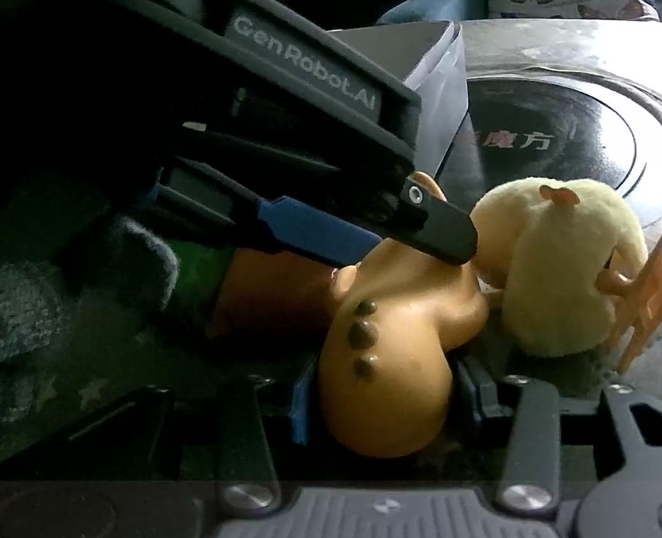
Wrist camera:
distance camera to the point at column 562, row 533: 4.8 cm
depth at the point at column 187, row 185: 15.8 cm
point-to-point distance the point at column 33, row 415–the point at column 617, row 88: 47.0 cm
